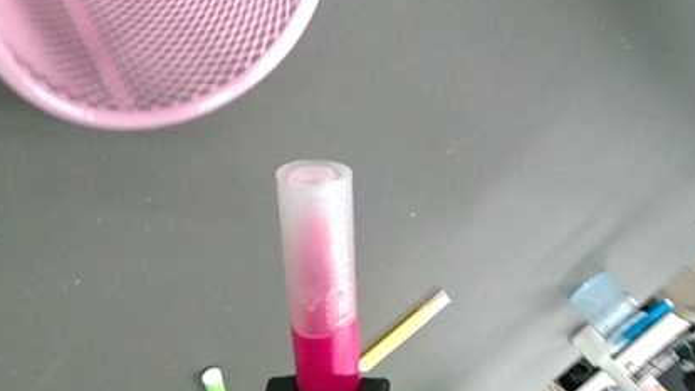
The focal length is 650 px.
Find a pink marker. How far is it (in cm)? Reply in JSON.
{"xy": [311, 187], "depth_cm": 13.2}
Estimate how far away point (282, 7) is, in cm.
19.1
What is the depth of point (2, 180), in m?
0.291
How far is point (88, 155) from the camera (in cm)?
30.9
